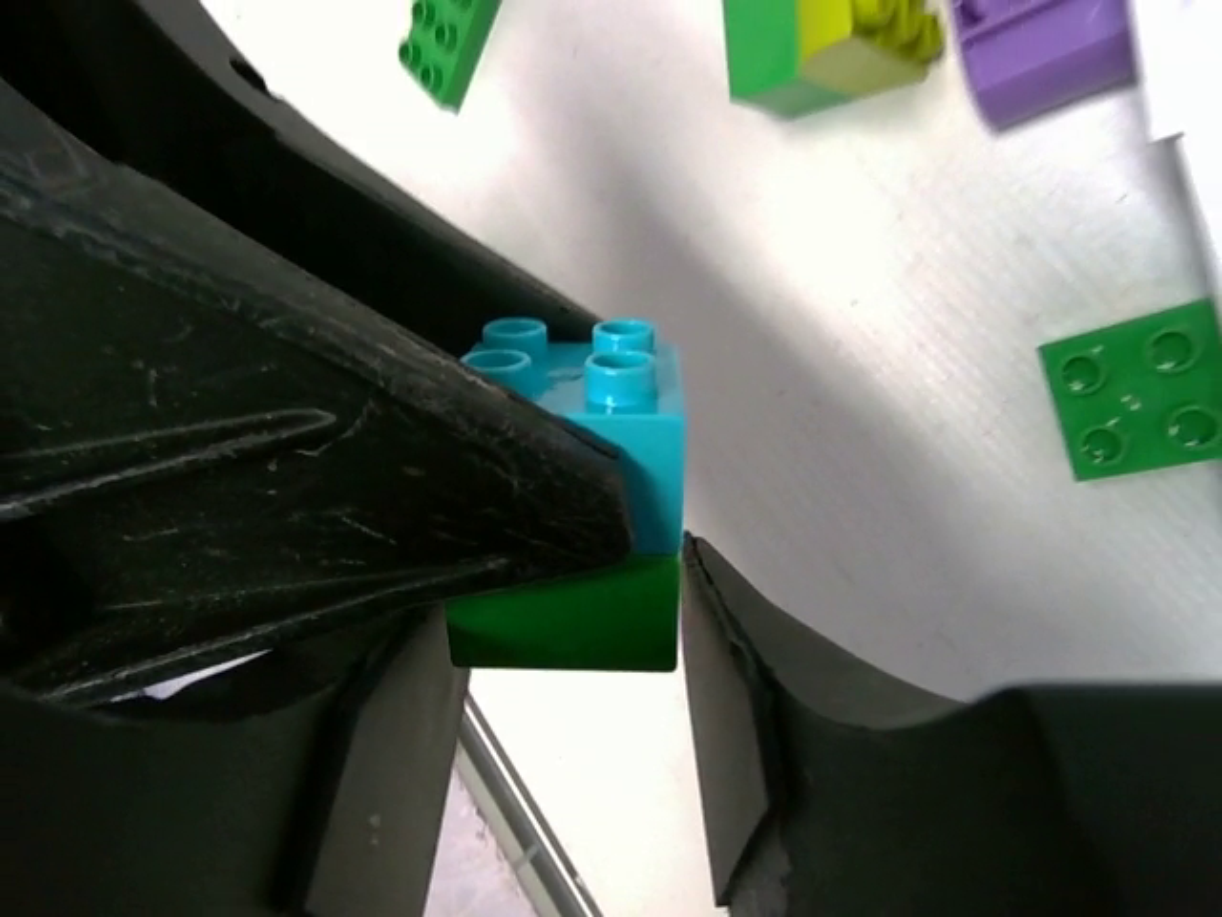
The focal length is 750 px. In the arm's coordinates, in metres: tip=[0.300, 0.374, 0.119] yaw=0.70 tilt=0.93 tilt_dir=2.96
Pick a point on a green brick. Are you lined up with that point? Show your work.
Green brick: pixel (613, 619)
Where the gripper would land if it went straight down: (810, 471)
Gap right in the image ≈ 0.035 m, ignoring height (the point only appears left of the landing spot because of the viewpoint)
Gap up in the image ≈ 0.006 m, ignoring height (the point only appears below the landing spot because of the viewpoint)
Image right, in the arm's axes = (cos(yaw), sin(yaw)) = (cos(0.70), sin(0.70)) = (0.765, 0.644)
Image up, in the arm's axes = (-sin(yaw), cos(yaw)) = (-0.644, 0.765)
Move = gap right · image right + gap up · image up = 0.035 · (0.765, 0.644) + 0.006 · (-0.644, 0.765) = (0.023, 0.027) m
New position = tip + move = (0.300, 0.374) + (0.023, 0.027) = (0.323, 0.401) m
Length of the move = √(0.023² + 0.027²) = 0.035 m
Lined up (within 0.02 m)? 0.035 ≥ 0.02, so no
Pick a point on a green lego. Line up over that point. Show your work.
Green lego: pixel (1135, 386)
Where the gripper would land if it went straight down: (810, 471)
Gap right in the image ≈ 0.080 m
Gap up in the image ≈ 0.033 m
Image right, in the arm's axes = (cos(yaw), sin(yaw)) = (cos(0.70), sin(0.70)) = (0.765, 0.644)
Image up, in the arm's axes = (-sin(yaw), cos(yaw)) = (-0.644, 0.765)
Move = gap right · image right + gap up · image up = 0.080 · (0.765, 0.644) + 0.033 · (-0.644, 0.765) = (0.040, 0.077) m
New position = tip + move = (0.300, 0.374) + (0.040, 0.077) = (0.340, 0.451) m
Length of the move = √(0.040² + 0.077²) = 0.087 m
Lined up before the move (within 0.02 m)? 0.087 ≥ 0.02, so no
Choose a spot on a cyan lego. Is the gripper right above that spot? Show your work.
Cyan lego: pixel (617, 383)
Where the gripper would land if it went straight down: (810, 471)
Gap right in the image ≈ 0.038 m, ignoring height (the point only appears left of the landing spot because of the viewpoint)
Gap up in the image ≈ 0.039 m
Image right, in the arm's axes = (cos(yaw), sin(yaw)) = (cos(0.70), sin(0.70)) = (0.765, 0.644)
Image up, in the arm's axes = (-sin(yaw), cos(yaw)) = (-0.644, 0.765)
Move = gap right · image right + gap up · image up = 0.038 · (0.765, 0.644) + 0.039 · (-0.644, 0.765) = (0.004, 0.054) m
New position = tip + move = (0.300, 0.374) + (0.004, 0.054) = (0.304, 0.428) m
Length of the move = √(0.004² + 0.054²) = 0.054 m
Lined up (within 0.02 m)? 0.054 ≥ 0.02, so no
